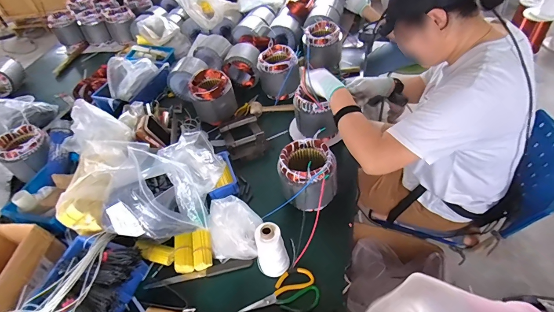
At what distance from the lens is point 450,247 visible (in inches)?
45.11

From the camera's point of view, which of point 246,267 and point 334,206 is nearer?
point 246,267

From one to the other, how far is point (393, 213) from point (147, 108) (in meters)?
0.986

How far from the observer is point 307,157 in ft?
2.892

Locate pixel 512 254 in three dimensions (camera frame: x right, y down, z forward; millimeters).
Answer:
(1172, 490, 1575)

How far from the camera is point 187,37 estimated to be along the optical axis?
1.673 metres

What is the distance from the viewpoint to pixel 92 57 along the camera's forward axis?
1.885 meters

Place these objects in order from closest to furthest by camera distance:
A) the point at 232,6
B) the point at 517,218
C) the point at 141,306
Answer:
the point at 141,306 → the point at 517,218 → the point at 232,6

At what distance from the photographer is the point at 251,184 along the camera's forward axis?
3.325 feet

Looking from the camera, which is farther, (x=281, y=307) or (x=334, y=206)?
(x=334, y=206)

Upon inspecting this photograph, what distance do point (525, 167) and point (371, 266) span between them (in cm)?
66.8

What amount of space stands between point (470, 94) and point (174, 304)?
2.768 ft

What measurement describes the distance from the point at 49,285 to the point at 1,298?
0.092 meters

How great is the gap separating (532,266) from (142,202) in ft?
5.907

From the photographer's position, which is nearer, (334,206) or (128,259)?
(128,259)

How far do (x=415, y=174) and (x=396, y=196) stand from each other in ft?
0.375

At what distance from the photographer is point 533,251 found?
5.097 feet

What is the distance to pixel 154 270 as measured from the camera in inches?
33.43

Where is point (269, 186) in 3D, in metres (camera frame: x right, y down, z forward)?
(-0.024, 0.098, 1.029)

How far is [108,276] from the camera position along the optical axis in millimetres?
734

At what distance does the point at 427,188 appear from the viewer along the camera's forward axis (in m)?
1.011

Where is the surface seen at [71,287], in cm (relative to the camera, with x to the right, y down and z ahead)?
(-48.6, 31.1, 74.5)

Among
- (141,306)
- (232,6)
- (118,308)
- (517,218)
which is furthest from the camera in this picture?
(232,6)
